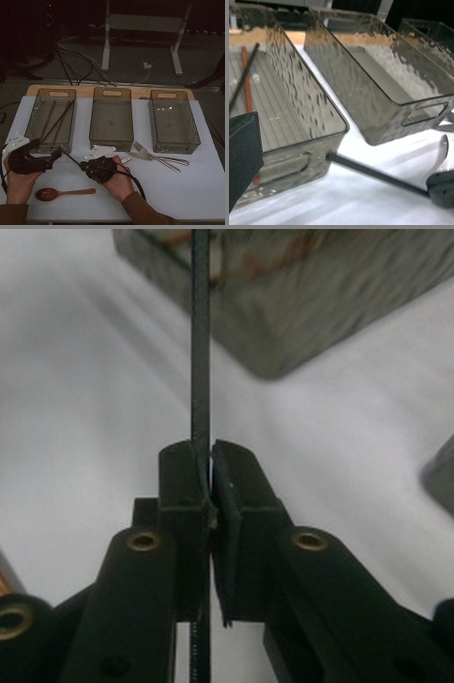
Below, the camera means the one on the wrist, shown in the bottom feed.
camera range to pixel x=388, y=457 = 7 in
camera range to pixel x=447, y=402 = 8 in
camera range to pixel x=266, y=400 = 8 in
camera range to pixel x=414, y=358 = 8 in
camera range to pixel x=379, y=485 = 7 in
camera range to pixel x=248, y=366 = 8 in
